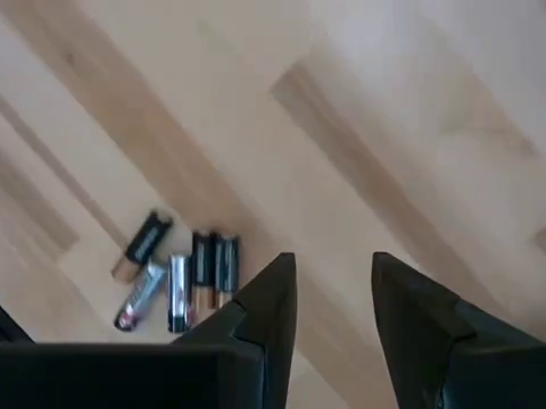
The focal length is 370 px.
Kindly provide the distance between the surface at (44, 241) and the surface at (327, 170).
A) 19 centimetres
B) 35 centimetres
A
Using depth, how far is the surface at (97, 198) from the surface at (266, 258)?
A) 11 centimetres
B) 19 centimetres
A
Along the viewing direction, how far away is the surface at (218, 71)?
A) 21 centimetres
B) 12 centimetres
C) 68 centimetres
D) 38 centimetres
A
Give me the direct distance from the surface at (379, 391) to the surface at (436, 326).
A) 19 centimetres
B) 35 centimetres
A
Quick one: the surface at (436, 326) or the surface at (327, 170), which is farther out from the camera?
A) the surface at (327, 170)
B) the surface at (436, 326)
A
